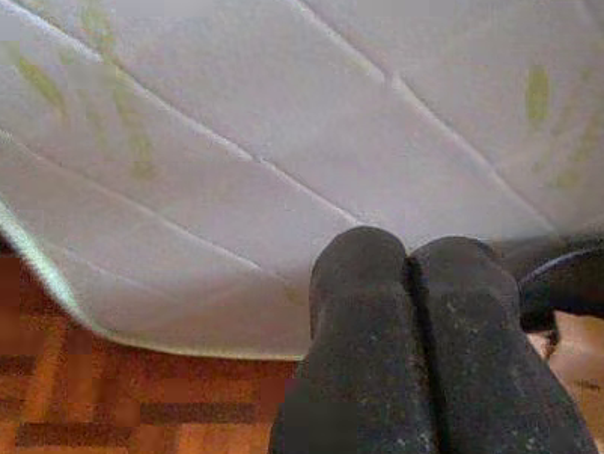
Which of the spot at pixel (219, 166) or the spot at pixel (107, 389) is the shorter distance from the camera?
the spot at pixel (219, 166)
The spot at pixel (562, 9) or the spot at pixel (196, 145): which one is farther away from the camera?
the spot at pixel (196, 145)
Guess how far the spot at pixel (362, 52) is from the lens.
323 millimetres
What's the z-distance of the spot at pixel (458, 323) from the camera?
68 millimetres
